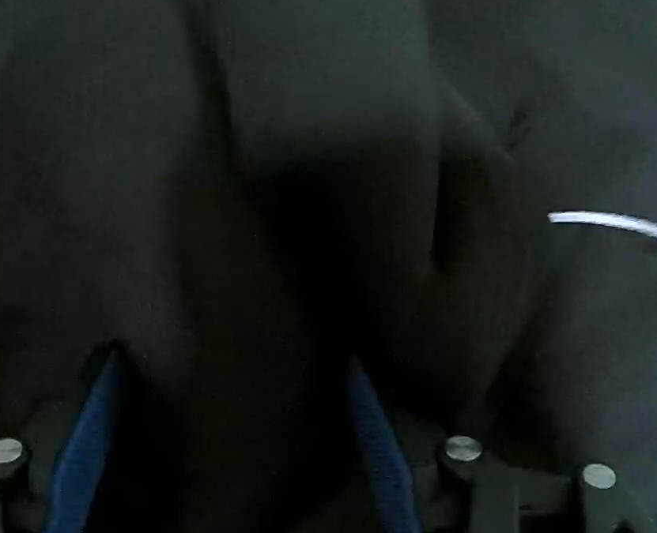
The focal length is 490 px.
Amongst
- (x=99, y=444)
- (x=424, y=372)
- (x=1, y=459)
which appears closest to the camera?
(x=1, y=459)

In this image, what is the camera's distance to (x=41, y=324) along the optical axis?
4.94 inches

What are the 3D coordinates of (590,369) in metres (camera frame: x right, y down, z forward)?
(0.081, 0.032, 0.132)

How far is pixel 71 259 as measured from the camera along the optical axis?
12.2cm

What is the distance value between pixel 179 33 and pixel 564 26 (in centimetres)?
15.0

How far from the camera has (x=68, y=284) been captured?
123 millimetres

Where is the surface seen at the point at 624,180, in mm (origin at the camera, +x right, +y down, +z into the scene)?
(108, -28, 150)

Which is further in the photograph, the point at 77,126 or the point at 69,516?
the point at 77,126

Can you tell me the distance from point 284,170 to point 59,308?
0.247ft

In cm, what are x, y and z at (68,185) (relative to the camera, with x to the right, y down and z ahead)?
(-7.2, -2.2, 12.1)

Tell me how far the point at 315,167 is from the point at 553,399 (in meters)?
0.10

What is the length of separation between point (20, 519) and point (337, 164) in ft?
0.32

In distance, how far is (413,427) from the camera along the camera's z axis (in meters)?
0.09

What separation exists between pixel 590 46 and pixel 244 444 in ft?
0.63

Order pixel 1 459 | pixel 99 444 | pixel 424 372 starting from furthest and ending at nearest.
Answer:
pixel 424 372
pixel 99 444
pixel 1 459

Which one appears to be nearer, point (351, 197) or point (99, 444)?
point (99, 444)

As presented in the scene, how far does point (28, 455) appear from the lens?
0.07 m

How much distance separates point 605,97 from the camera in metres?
0.16

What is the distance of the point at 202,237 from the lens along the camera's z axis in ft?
0.39

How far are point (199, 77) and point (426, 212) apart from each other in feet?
0.23

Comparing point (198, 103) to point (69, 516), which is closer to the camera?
point (69, 516)

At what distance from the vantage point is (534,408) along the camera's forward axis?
0.432 feet

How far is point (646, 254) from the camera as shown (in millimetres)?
143
